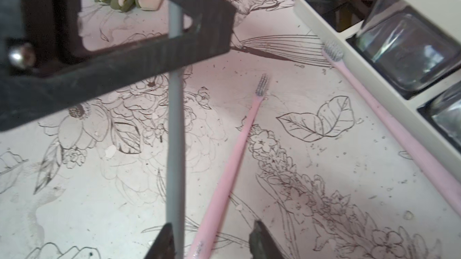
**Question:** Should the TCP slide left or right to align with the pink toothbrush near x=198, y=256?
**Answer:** Should be left.

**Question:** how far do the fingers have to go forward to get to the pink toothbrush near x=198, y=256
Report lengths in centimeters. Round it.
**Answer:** About 4 centimeters.

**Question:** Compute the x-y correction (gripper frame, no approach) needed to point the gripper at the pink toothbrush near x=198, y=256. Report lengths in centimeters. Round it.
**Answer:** It's 1 centimeter left and 8 centimeters down in the gripper's frame.

